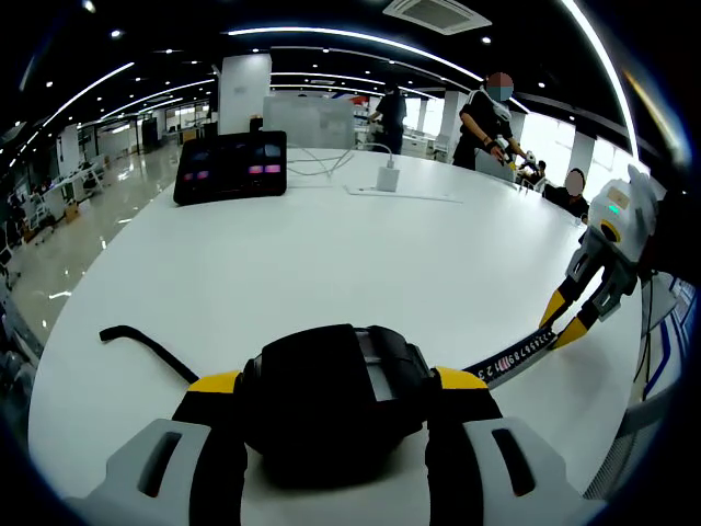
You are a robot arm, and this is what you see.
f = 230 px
Quick one: depth of point 413,86 in mm? Digits only.
4807
Depth of point 176,114 from the viewer in mm? Digits only.
3343
How far does point 162,213 lie from the point of view of this shot in mm? Digits only.
334
what is distance of point 292,226 to the camera
In mm, please. Digits only.
323
Need depth of point 317,218 from the camera. In mm, please. Digits only.
348
Need to know if point 197,100 is further from the camera than point 539,225.
Yes.
How far is point 197,100 from point 292,226 in mm? Digits only.
5661
How far from point 176,114 is point 413,86 in mm? Digits only.
6113
